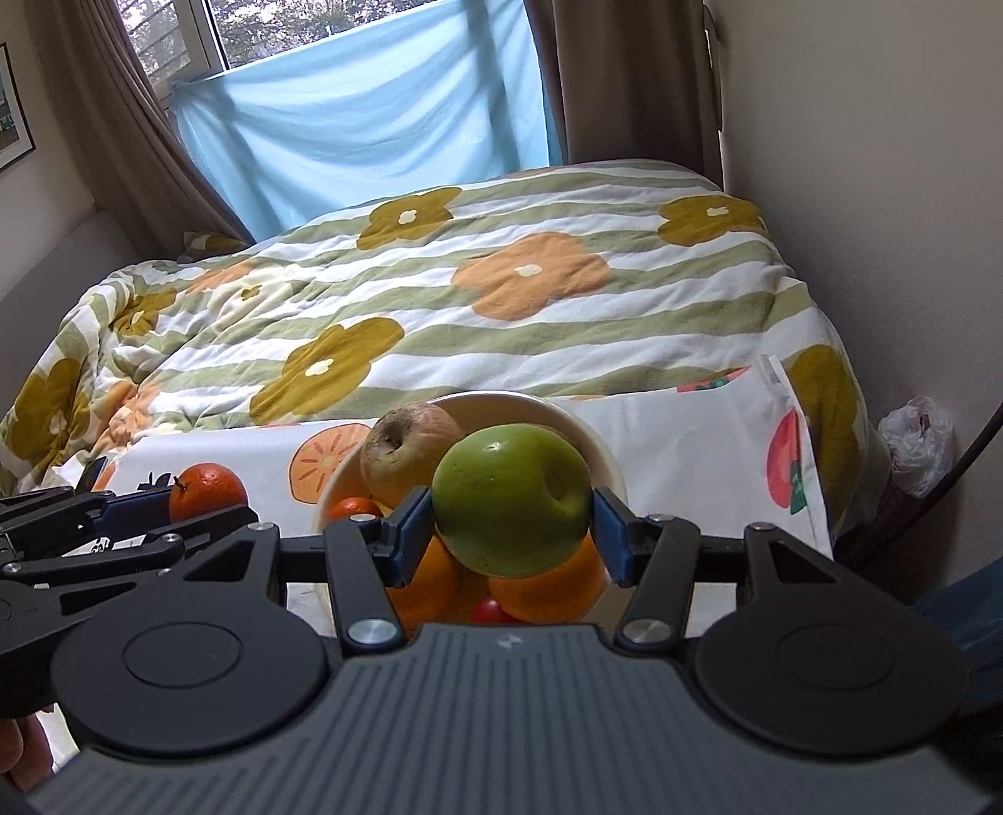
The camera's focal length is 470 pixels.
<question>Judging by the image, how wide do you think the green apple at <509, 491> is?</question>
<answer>0.044 m</answer>
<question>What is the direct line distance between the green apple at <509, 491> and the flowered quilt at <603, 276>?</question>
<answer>0.736 m</answer>
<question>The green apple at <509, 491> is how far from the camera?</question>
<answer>0.121 m</answer>
